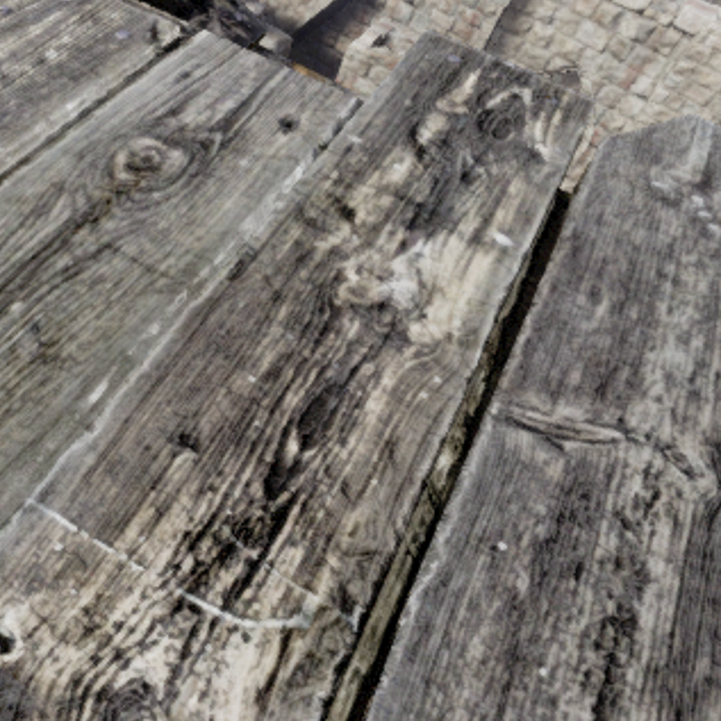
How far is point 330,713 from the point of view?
1.18 m

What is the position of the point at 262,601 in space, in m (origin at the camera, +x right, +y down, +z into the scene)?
(-0.16, 0.35, 1.20)

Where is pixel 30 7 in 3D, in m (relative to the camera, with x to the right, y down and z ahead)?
(-0.98, -1.04, 1.92)

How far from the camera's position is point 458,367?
152 cm

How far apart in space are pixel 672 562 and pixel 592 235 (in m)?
0.78

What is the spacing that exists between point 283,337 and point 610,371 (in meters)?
0.67

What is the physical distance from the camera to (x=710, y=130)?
2.27 meters

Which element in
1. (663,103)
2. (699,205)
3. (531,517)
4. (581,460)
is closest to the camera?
(531,517)

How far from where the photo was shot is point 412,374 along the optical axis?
149 cm

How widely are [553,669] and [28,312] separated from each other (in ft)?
3.55

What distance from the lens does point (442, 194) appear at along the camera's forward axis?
181 centimetres

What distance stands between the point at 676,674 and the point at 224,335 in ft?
2.98

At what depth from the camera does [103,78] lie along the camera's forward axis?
1815mm

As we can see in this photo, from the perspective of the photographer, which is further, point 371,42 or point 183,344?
point 371,42

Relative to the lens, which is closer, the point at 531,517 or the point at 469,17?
the point at 531,517

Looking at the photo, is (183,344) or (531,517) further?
(183,344)

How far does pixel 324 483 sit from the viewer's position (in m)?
1.33

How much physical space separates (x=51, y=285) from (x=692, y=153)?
1815mm

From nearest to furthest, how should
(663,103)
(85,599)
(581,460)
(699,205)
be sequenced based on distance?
(85,599), (581,460), (699,205), (663,103)

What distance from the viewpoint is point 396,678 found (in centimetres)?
112

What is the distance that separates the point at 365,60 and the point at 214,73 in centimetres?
946

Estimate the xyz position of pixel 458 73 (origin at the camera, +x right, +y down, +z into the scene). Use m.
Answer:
(0.29, -0.86, 2.09)

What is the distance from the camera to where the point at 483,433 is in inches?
55.0
